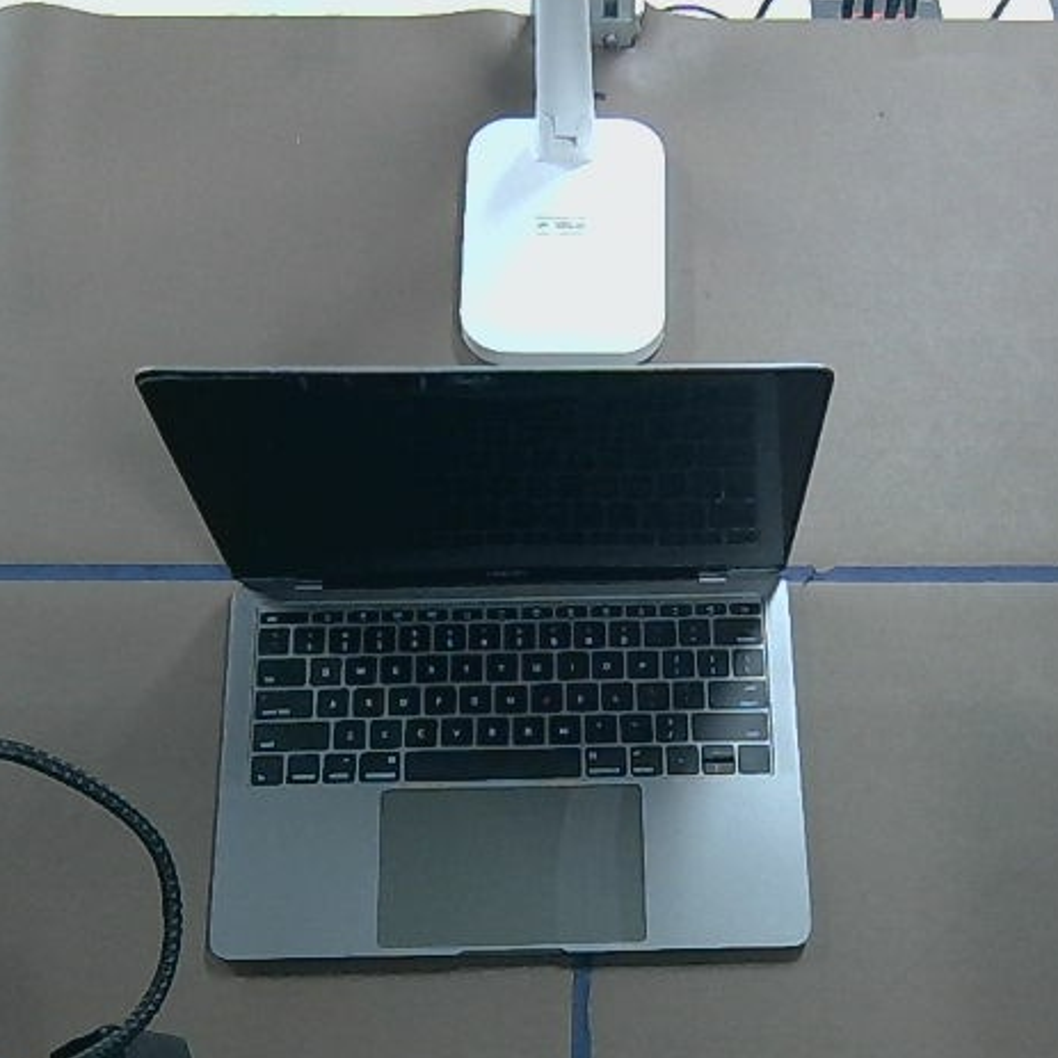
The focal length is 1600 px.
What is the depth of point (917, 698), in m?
0.871
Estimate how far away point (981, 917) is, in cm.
82.7
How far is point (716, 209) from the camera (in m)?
0.985
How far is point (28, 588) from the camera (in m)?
0.889
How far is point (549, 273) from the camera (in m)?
0.937
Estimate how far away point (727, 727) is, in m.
0.857
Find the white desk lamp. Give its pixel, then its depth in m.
(563, 209), 0.961 m
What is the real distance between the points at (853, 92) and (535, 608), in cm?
41.9
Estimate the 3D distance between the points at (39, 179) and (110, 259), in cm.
7.4
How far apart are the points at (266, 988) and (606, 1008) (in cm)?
17.4
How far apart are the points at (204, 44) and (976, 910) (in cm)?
73.3
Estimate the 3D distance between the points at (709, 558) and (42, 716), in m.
0.373
